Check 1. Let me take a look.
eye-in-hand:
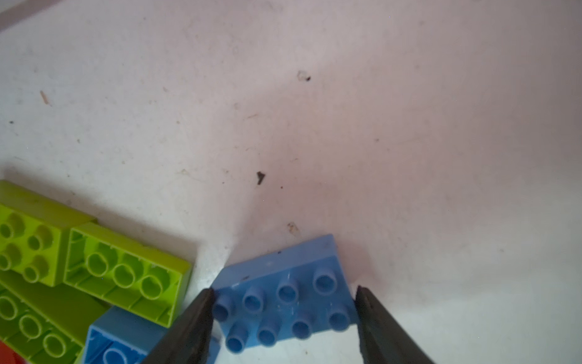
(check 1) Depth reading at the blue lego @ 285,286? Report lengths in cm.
Depth: 8.7 cm.

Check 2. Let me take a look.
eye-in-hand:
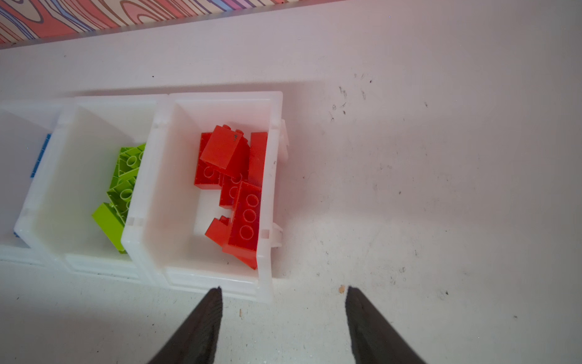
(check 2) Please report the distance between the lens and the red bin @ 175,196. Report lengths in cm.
About 21.4 cm from the camera.

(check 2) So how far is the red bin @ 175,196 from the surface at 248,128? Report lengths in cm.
roughly 10.4 cm

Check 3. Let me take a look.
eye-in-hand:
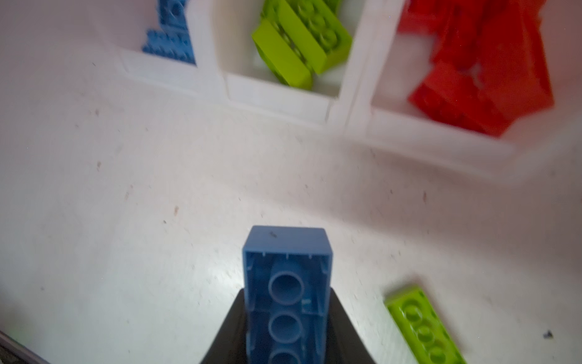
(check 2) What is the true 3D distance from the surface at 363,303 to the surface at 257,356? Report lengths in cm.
It's about 18.8 cm.

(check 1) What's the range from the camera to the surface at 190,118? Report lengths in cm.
Approximately 10.4 cm.

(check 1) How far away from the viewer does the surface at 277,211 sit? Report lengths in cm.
The camera is 10.9 cm from the surface at 277,211.

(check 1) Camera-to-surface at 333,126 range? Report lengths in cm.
10.1 cm or so.

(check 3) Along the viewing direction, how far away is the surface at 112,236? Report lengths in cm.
23.8 cm from the camera.

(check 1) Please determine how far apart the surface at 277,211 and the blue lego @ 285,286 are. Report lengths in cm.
I get 3.5 cm.

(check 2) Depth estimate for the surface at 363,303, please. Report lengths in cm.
Maybe 8.1 cm.

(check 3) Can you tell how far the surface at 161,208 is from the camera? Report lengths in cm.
It's about 22.9 cm away.

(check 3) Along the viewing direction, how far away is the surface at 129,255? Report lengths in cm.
About 23.3 cm.

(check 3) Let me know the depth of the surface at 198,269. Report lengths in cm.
Roughly 21.8 cm from the viewpoint.

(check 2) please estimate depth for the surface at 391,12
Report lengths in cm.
Looks like 30.9 cm.

